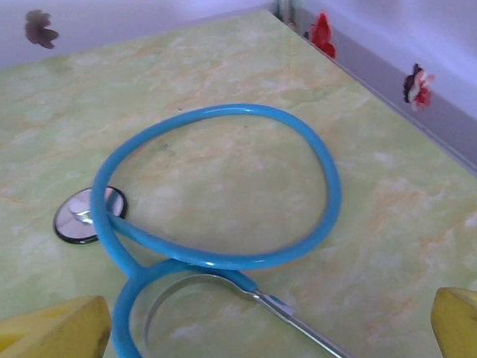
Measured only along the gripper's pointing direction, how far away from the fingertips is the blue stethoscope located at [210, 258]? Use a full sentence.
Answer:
Measured along the approach axis, the fingertips are short of the blue stethoscope located at [210, 258] by 6.7 centimeters.
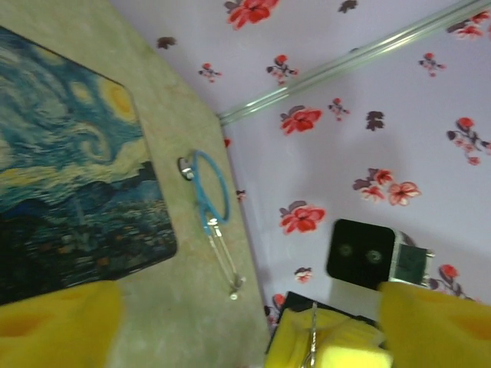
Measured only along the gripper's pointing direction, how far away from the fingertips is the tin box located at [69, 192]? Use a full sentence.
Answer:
Measured along the approach axis, the fingertips are short of the tin box located at [69, 192] by 9.6 centimeters.
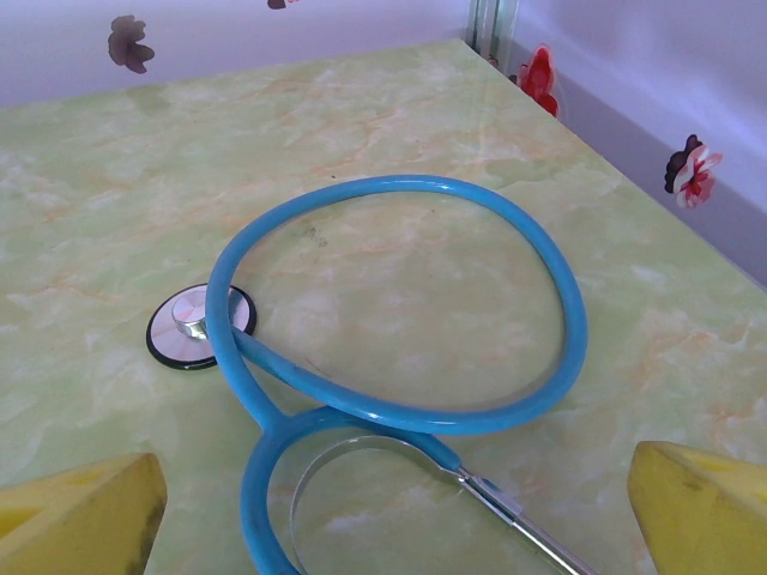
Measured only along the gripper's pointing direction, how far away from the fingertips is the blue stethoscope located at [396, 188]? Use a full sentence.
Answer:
Measured along the approach axis, the fingertips are short of the blue stethoscope located at [396, 188] by 19.4 centimeters.
